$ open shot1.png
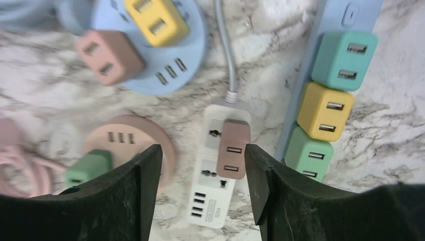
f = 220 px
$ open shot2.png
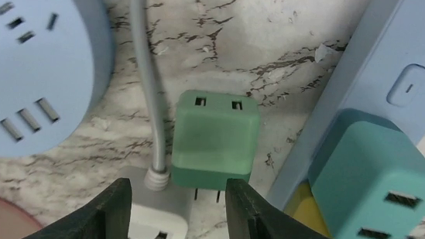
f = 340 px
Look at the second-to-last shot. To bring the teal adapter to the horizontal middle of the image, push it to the right.
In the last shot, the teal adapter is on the right.
